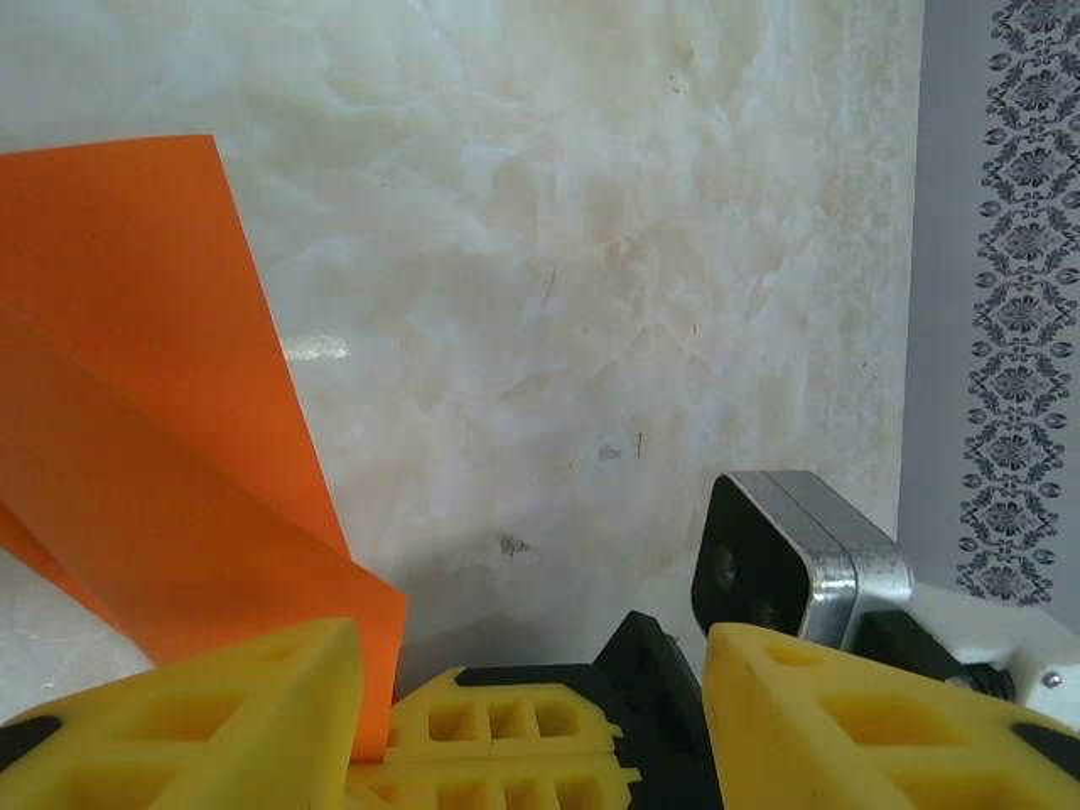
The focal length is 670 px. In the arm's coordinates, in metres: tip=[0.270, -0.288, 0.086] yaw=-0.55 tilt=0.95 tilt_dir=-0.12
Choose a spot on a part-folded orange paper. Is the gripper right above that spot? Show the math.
Part-folded orange paper: at (118, 485)
Spot straight below the gripper: (265, 550)
Gap right in the picture ≈ -0.030 m
Gap up in the picture ≈ 0.020 m
Picture right, in the arm's axes = (cos(yaw), sin(yaw)) = (cos(-0.55), sin(-0.55)) = (0.853, -0.523)
Picture up, in the arm's axes = (-sin(yaw), cos(yaw)) = (0.523, 0.853)
Move = gap right · picture right + gap up · picture up = -0.030 · (0.853, -0.523) + 0.020 · (0.523, 0.853) = (-0.015, 0.033) m
Target = tip + move = (0.270, -0.288) + (-0.015, 0.033) = (0.255, -0.255) m
Length of the move = √((-0.015)² + 0.033²) = 0.036 m
Lined up (within 0.02 m)? 0.036 ≥ 0.02, so no
